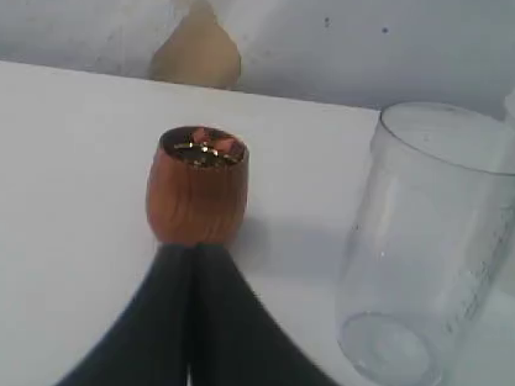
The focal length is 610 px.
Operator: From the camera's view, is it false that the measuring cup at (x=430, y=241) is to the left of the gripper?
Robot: yes
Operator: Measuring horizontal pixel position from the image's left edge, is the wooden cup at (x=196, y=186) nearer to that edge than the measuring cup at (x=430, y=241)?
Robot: yes
